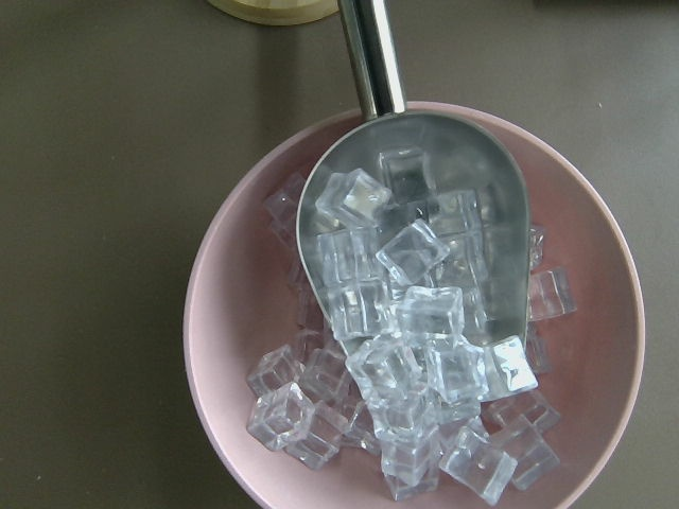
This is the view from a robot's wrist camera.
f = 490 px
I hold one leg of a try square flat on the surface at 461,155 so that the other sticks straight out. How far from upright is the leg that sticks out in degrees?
48
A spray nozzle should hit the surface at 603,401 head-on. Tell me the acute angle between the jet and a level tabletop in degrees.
8
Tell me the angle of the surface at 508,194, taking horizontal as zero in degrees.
54
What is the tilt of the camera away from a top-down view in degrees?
2
